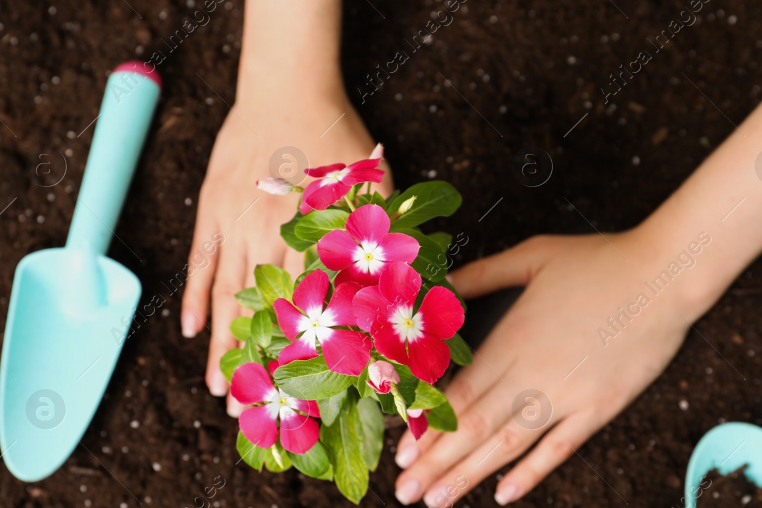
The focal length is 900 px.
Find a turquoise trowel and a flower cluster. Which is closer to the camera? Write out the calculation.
Turquoise trowel: at (73, 299), depth ≈ 53.4 cm
Flower cluster: at (347, 329), depth ≈ 36.0 cm
Depths: 36.0 < 53.4
Answer: flower cluster
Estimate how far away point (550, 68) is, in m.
0.572
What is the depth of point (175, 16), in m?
0.581
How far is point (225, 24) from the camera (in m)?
0.581
